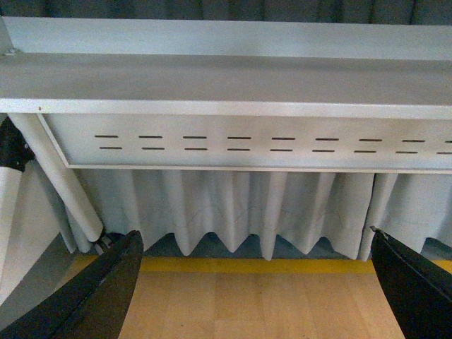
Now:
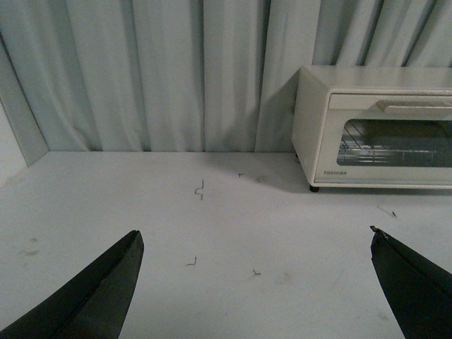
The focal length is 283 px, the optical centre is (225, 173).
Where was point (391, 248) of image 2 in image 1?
on the gripper
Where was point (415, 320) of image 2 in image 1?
on the gripper
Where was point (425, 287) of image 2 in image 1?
on the gripper
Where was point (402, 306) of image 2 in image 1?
on the gripper
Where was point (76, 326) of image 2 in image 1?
on the gripper
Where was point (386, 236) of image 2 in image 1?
on the gripper
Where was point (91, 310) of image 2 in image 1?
on the gripper
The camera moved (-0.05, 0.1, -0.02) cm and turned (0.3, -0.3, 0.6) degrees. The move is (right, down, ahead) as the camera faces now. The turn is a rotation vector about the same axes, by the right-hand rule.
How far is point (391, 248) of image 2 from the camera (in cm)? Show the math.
In image 1: it moves with the camera, so can't triangulate
Estimated depth ≈ 8.8 cm
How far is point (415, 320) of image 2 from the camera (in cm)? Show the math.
In image 1: it moves with the camera, so can't triangulate
Estimated depth ≈ 8.0 cm
